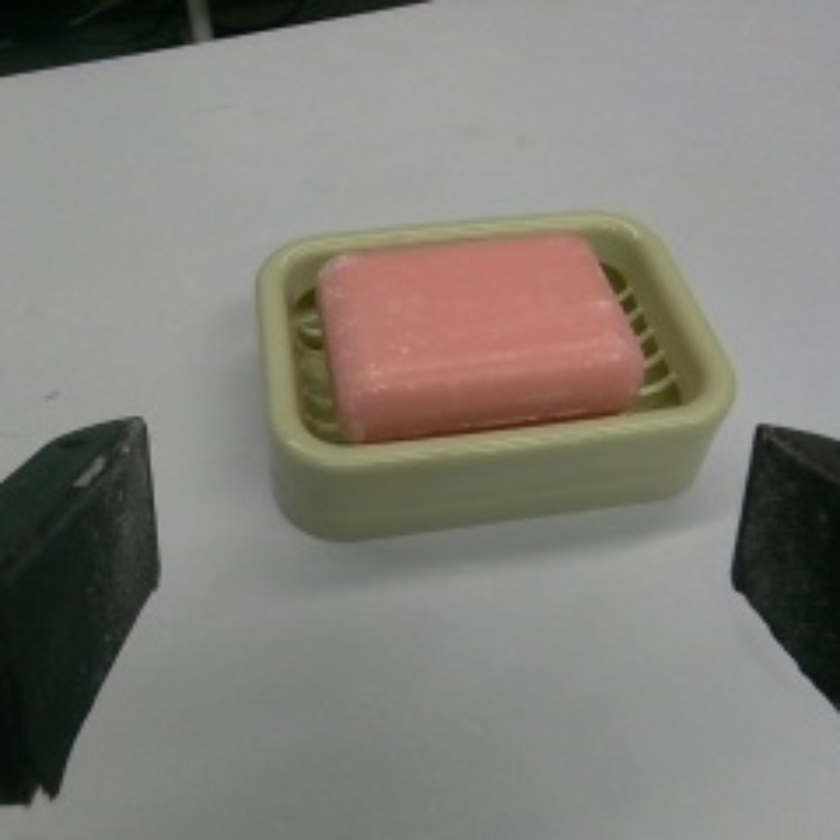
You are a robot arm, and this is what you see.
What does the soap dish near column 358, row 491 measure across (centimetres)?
It measures about 11.8 cm.
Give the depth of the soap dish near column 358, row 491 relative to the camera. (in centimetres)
18.5 cm.
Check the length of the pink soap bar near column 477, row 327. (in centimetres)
7.4 cm end to end.
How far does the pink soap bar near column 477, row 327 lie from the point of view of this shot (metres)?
Around 0.187 m.
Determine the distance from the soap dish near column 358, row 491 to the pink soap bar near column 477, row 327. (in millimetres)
Somewhere around 50 mm.
